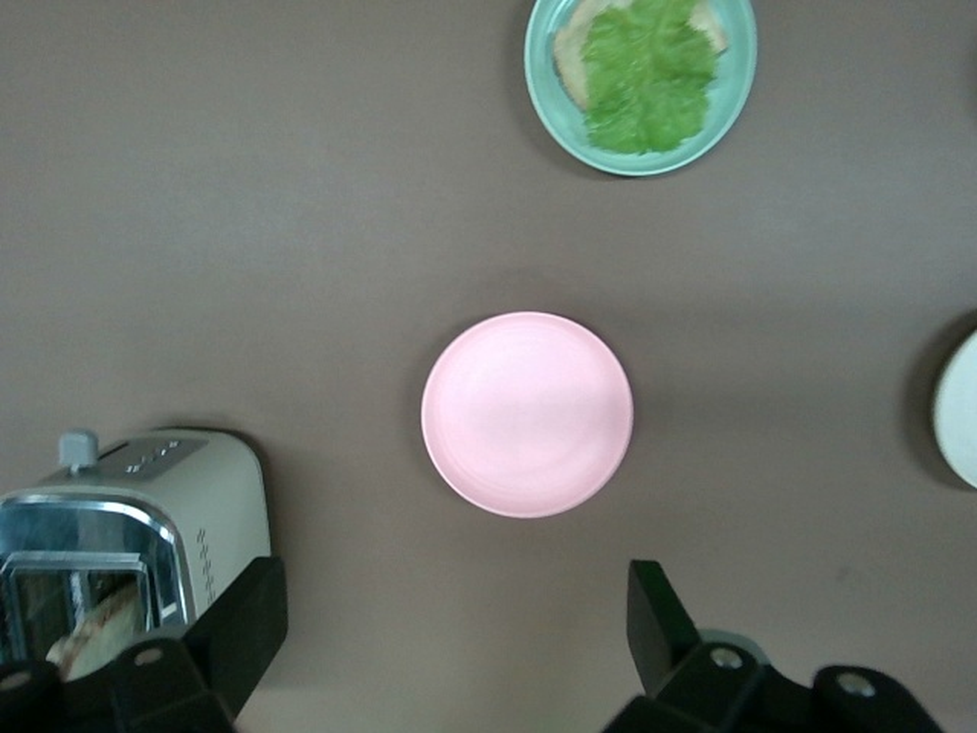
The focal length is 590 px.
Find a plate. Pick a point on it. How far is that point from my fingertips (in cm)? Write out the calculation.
Where the fingertips would meet: pixel (456, 596), depth ≈ 16.4 cm
Plate: pixel (527, 411), depth ≈ 58.6 cm
Forward = object depth − fingertip depth = 58.6 − 16.4 = 42.2 cm
Right of the fingertips ≈ 4.4 cm
Down from the fingertips ≈ -2.4 cm
Straight-line distance = √(forward² + right² + down²) = √(42.2² + 4.4² + (-2.4)²) = 42.5 cm
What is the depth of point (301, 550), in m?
0.613
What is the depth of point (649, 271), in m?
0.567
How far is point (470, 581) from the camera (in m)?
0.624
